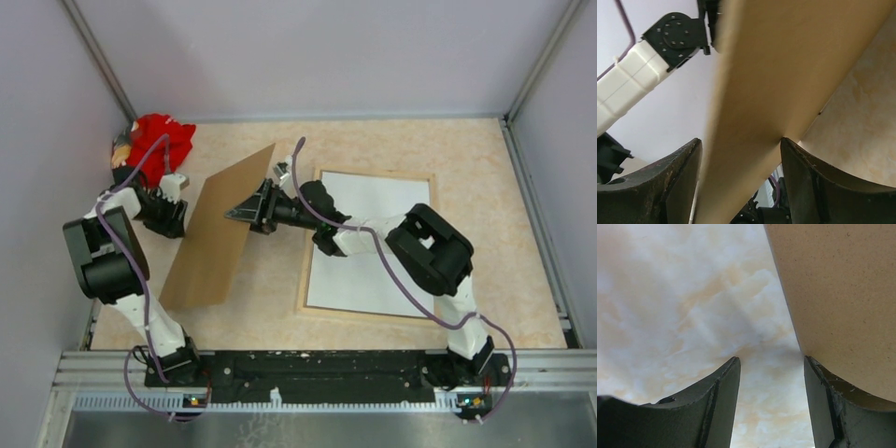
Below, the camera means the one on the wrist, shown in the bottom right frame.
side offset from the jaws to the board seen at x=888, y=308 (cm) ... 8 to the right
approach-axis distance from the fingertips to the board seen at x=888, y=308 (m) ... 0.02
